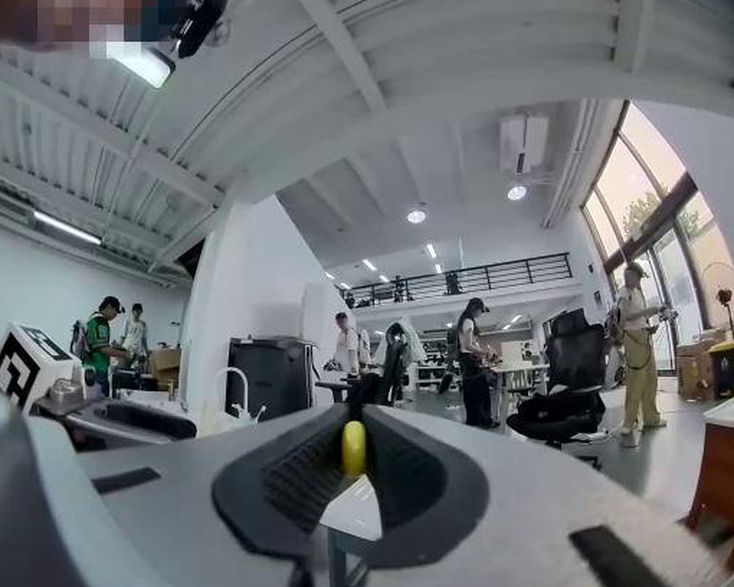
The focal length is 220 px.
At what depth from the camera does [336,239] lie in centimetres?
735.8

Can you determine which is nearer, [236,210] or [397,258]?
[236,210]

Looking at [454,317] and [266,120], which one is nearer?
[266,120]

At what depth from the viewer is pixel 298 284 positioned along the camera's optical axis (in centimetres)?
361.5

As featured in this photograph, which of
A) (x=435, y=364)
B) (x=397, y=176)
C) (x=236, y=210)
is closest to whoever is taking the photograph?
(x=236, y=210)

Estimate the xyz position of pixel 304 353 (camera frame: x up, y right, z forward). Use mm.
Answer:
(-487, -508, 1674)

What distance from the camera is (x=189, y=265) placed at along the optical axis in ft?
9.788

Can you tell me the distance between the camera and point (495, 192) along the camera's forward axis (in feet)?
16.992

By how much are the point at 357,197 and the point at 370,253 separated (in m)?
1.894

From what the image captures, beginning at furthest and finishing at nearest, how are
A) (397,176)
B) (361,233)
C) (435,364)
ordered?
(361,233)
(435,364)
(397,176)

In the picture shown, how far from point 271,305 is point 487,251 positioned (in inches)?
234.26

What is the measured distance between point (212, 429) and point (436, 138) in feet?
18.544

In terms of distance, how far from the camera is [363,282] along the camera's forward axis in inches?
309.70

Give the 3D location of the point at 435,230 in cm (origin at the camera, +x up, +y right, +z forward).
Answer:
(189.7, 207.4, 626.9)

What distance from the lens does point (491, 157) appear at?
13.869ft

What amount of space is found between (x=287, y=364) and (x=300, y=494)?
1.589 metres

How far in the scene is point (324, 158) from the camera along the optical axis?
150.6 cm

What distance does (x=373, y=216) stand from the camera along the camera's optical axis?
21.640ft

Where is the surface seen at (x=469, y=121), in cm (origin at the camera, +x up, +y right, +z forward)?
(349.8, 211.2, 349.2)

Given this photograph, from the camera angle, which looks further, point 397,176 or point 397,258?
point 397,258

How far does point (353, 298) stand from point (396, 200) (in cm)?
359.9

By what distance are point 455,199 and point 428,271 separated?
7.857 ft

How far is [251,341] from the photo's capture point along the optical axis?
148.2 cm
